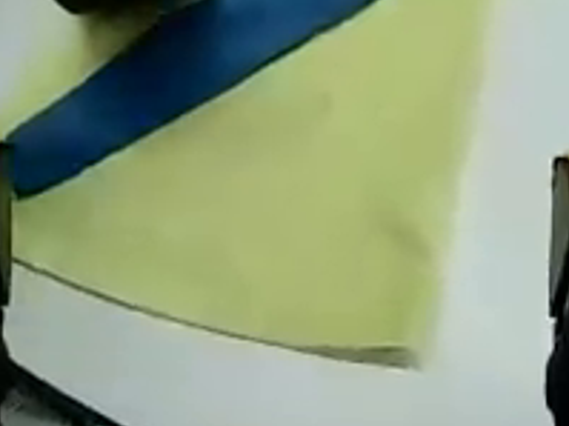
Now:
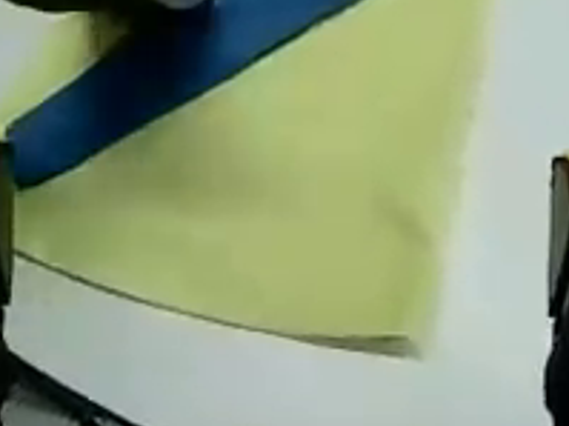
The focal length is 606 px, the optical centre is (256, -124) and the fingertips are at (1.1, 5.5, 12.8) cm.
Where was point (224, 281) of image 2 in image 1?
[224, 291]
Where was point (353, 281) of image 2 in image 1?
[352, 292]
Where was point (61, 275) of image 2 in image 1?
[60, 283]
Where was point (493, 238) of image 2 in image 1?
[493, 244]
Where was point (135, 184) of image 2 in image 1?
[133, 194]
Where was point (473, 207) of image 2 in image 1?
[472, 214]
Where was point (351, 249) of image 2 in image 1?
[351, 259]
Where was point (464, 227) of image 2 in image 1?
[464, 235]
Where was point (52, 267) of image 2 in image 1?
[51, 275]
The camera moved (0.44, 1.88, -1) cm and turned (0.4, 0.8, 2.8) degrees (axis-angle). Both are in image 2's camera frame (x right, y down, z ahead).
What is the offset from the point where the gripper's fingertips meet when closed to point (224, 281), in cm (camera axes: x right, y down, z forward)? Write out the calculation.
Match in image 1: (224, 291)
Lens distortion: too large to triangulate
Depth by eye ≈ 19.1 cm
Right of the camera ≈ -1.2 cm
Down from the camera ≈ 15.3 cm
Offset = (right, down, depth) − fingertips = (-1.2, 15.3, 19.1) − (1.1, 5.5, 12.8) = (-2.3, 9.8, 6.3) cm
Between the fingers? no
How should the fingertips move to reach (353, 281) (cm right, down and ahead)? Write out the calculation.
Match in image 1: (352, 292)
Lens distortion: too large to triangulate
Depth by eye ≈ 16.9 cm
Right of the camera ≈ 3.3 cm
Down from the camera ≈ 13.6 cm
Offset = (right, down, depth) − fingertips = (3.3, 13.6, 16.9) − (1.1, 5.5, 12.8) = (2.2, 8.1, 4.1) cm
Between the fingers? no
